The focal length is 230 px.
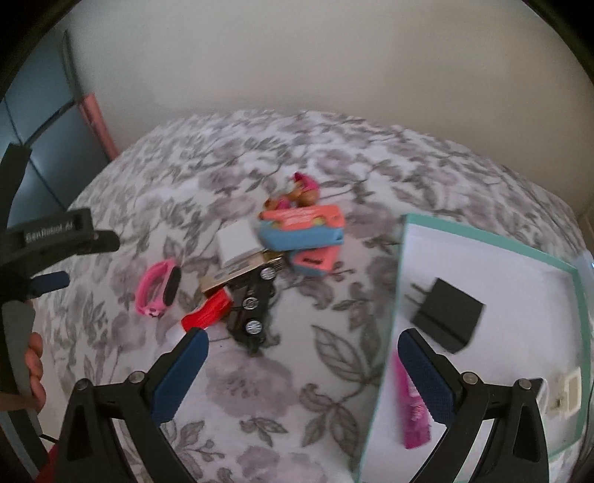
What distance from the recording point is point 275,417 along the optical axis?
14.3cm

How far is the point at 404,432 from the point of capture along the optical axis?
0.393ft

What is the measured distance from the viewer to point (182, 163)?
1.207ft

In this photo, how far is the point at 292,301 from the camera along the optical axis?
19.6 centimetres

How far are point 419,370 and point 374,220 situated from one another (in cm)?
18.4

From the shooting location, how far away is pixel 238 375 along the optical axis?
0.16 meters

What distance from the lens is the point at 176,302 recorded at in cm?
20.5

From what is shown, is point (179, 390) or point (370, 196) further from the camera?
point (370, 196)

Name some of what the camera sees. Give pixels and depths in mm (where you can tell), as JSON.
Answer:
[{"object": "black plug adapter", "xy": [449, 316], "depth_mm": 141}, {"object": "pink flat bar", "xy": [414, 412], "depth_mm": 122}, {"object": "black toy car", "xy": [251, 307], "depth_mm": 162}, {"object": "teal-rimmed white tray", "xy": [513, 294]}]

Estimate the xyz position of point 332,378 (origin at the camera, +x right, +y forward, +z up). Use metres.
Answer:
(0.024, 0.157, -0.088)

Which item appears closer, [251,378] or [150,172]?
[251,378]

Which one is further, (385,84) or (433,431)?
(385,84)

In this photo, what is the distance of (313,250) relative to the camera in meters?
0.20

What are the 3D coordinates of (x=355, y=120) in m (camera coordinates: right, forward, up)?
(0.110, 0.386, 0.284)

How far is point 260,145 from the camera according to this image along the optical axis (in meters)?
0.36

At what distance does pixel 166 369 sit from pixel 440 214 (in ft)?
0.93

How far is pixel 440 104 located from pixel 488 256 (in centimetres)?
34.0

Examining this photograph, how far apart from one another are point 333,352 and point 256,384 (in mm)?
66
